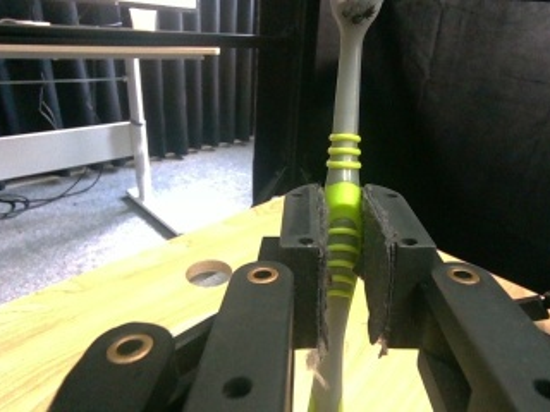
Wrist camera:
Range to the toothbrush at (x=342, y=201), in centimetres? About 10.2 centimeters
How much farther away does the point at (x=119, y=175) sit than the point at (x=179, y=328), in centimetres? About 180.5 centimeters
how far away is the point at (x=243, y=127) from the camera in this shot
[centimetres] About 266.6 centimeters
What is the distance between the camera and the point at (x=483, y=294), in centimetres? About 6.4 centimeters
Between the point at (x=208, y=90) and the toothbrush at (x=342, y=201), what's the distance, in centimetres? About 245.4 centimeters
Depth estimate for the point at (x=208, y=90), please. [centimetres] About 240.3 centimeters
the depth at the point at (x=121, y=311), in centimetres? About 36.2 centimeters
